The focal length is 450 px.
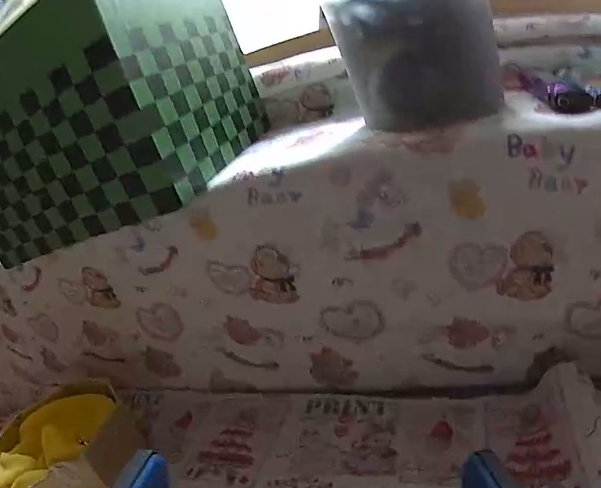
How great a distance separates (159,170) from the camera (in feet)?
0.654

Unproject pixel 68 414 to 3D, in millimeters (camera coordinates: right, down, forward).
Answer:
(-178, 120, 285)

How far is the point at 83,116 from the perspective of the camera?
0.630 feet

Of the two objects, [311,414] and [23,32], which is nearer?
[23,32]

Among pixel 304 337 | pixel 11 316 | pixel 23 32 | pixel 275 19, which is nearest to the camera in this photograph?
pixel 23 32

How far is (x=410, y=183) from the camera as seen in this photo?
195 millimetres

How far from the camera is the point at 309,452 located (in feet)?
0.752

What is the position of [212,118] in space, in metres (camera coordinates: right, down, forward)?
(-0.049, -0.073, 0.243)

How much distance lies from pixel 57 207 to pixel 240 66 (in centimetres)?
14.8

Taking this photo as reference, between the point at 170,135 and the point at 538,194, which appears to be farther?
the point at 170,135

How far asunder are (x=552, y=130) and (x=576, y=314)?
0.097 meters

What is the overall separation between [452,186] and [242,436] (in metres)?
0.189

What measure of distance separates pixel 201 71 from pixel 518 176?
0.175 meters

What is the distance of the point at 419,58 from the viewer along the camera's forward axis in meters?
0.188

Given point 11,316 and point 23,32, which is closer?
point 23,32

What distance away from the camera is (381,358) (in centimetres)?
24.7

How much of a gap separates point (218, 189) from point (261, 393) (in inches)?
5.86

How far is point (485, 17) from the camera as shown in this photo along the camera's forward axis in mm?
183

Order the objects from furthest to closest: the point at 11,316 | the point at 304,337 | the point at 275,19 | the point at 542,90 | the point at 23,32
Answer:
the point at 275,19 → the point at 11,316 → the point at 304,337 → the point at 542,90 → the point at 23,32

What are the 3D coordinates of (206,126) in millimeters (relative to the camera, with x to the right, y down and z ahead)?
(-51, -66, 236)

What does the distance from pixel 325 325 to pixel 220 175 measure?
10.2 centimetres

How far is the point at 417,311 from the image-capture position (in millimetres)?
224

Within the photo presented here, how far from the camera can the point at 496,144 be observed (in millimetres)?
175
